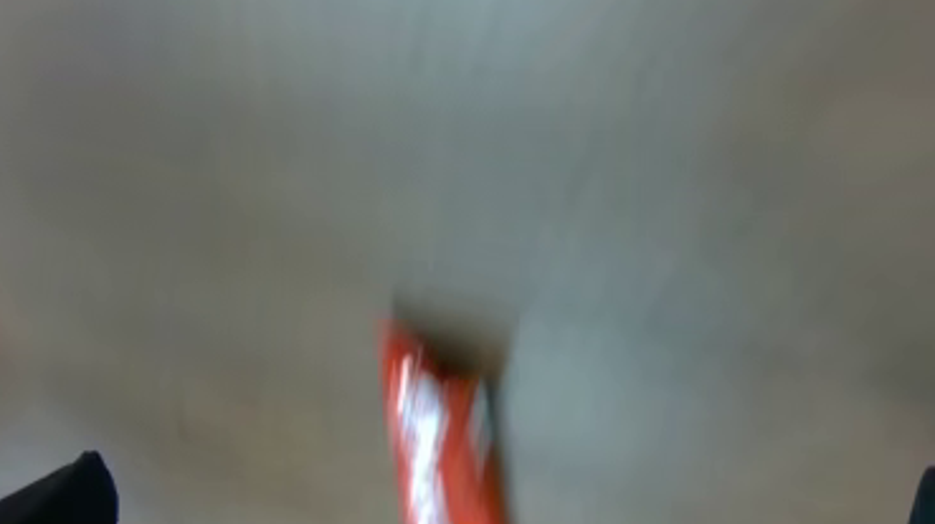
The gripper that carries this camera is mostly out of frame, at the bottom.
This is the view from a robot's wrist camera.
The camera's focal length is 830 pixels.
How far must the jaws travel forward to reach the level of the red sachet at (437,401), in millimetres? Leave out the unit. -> 91
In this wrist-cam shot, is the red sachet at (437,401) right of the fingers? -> No.
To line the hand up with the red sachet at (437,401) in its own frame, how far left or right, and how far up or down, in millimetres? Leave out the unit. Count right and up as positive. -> (-19, -56)
